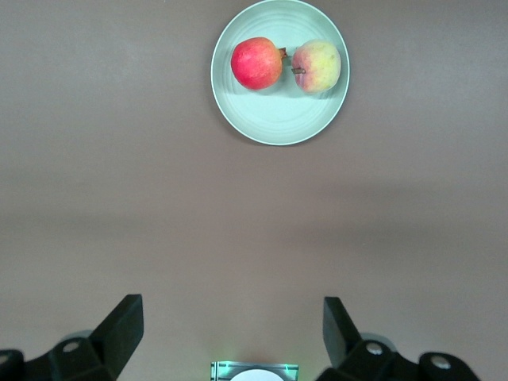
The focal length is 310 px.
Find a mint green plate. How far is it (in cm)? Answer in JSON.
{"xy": [278, 115], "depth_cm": 53.2}
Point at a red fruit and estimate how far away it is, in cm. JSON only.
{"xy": [256, 59], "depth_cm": 44.6}
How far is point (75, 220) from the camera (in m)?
0.591
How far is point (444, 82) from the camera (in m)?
0.519
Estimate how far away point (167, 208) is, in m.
0.583
